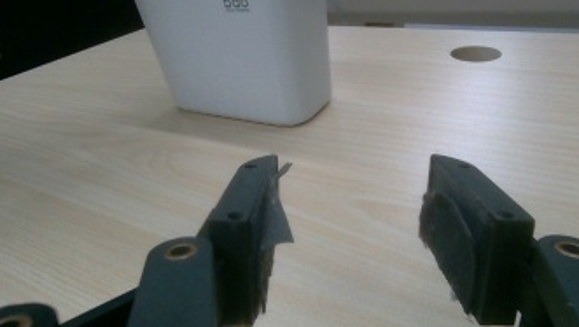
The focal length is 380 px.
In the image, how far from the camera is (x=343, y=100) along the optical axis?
12.80 inches

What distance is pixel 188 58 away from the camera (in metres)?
0.31

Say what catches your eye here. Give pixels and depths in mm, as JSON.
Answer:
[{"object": "holder", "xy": [235, 42], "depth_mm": 272}]

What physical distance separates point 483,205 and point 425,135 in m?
0.20

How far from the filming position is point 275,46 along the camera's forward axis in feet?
0.85

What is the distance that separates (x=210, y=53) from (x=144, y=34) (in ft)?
1.31

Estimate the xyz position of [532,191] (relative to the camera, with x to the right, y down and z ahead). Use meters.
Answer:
(0.134, 0.015, 0.198)

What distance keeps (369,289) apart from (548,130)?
0.583ft

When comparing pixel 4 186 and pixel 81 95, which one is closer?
pixel 4 186

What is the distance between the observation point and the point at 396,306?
15.7 cm

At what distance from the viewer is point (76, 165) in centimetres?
30.0

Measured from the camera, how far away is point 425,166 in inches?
9.15

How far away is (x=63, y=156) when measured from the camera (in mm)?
316

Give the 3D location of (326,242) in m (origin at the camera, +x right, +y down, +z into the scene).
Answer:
(0.019, 0.040, 0.194)

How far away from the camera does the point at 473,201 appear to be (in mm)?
77

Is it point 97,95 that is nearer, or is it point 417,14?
point 97,95

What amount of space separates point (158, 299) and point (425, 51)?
15.83 inches

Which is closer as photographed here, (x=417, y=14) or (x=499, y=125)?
(x=499, y=125)
